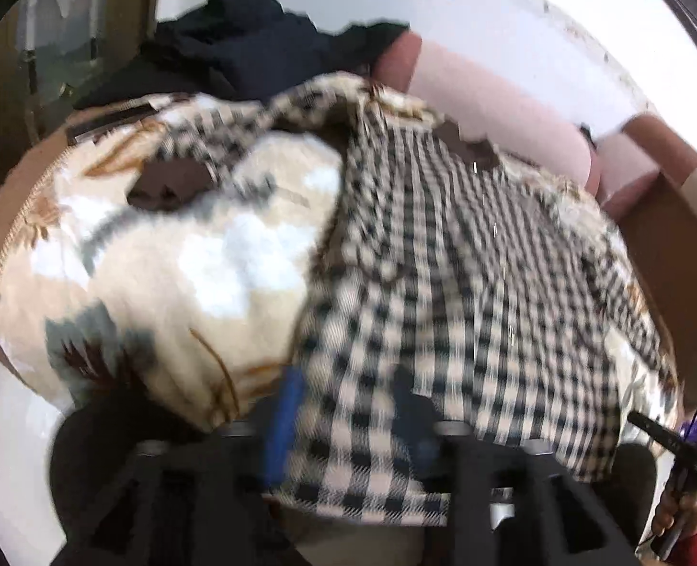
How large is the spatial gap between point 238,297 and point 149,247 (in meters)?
0.103

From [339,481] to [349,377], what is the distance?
7.4 centimetres

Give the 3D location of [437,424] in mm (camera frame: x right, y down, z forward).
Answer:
(27, 43, 80)

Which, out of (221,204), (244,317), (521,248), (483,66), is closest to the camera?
(244,317)

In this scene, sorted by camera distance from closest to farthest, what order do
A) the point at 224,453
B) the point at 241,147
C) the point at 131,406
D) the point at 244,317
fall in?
the point at 224,453
the point at 131,406
the point at 244,317
the point at 241,147

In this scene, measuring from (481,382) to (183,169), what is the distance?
35.1cm

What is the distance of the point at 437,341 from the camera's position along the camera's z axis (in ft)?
0.783

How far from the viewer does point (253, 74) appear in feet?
1.355

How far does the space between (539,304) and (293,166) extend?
362 mm

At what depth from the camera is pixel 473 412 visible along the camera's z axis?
216 mm

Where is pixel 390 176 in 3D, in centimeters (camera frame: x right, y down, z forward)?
(5.8, -14.9, 39.5)

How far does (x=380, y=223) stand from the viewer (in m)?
0.326

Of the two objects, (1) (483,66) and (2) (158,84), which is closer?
(2) (158,84)

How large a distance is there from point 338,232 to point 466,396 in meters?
0.192

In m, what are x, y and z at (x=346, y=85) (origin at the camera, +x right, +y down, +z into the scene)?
(-0.004, -0.441, 0.555)

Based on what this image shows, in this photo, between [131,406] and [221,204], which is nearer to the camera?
[131,406]

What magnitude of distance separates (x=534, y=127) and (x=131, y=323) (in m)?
0.973

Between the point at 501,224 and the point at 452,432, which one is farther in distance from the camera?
the point at 501,224

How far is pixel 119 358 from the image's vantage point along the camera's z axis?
15.9 centimetres

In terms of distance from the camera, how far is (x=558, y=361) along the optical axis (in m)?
0.283

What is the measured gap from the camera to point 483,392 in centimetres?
22.9

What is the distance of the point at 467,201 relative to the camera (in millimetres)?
416

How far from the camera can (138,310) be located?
186mm
